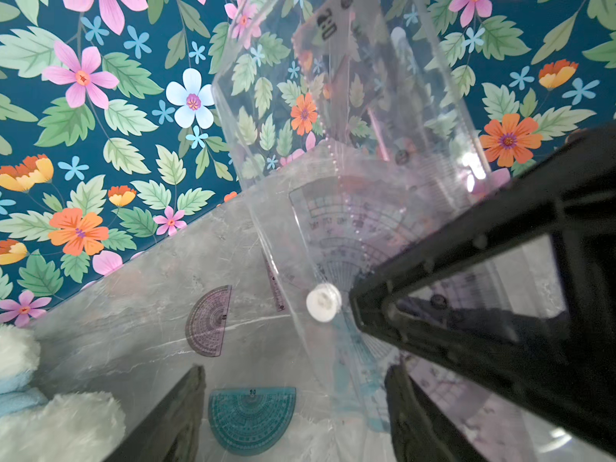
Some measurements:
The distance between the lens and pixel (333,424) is 267 mm.
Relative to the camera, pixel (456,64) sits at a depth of 471 mm.
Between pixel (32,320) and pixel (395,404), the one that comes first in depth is pixel (395,404).
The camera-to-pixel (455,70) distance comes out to 475 mm.
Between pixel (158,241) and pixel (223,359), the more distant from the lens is pixel (158,241).
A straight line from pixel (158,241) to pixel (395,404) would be 512 mm long.
